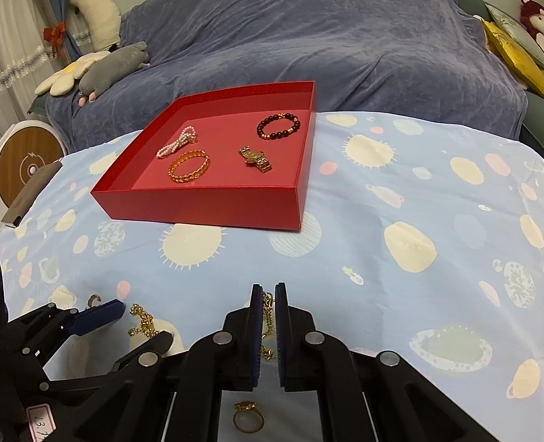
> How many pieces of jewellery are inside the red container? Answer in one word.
Four
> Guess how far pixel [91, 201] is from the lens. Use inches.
11.6 inches
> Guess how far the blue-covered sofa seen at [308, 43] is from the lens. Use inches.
28.1 inches
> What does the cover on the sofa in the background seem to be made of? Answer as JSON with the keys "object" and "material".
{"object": "sofa cover", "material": "fabric"}
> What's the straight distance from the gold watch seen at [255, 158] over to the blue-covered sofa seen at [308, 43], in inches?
29.7 inches
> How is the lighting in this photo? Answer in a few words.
Bright and fairly even
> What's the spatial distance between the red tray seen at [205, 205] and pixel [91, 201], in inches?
9.3 inches
